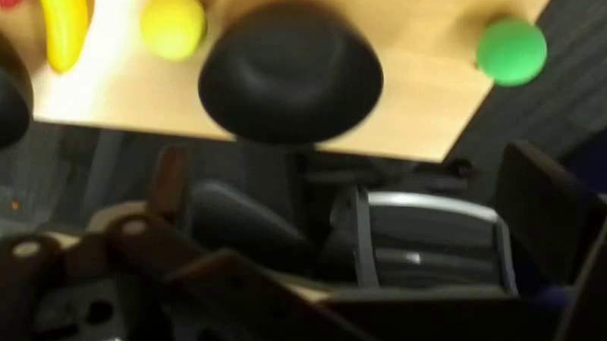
The real-world distance between point (514, 201) and point (549, 247) is approximately 19 mm.
Of the two, point (514, 201) and point (366, 89), the one nearest the camera is point (514, 201).
The 3D distance between point (366, 89) and point (130, 46) comes to 246 mm.
Point (549, 247) lies at roughly 142 mm from the camera.
From the lens, point (130, 46) is about 561 mm away.
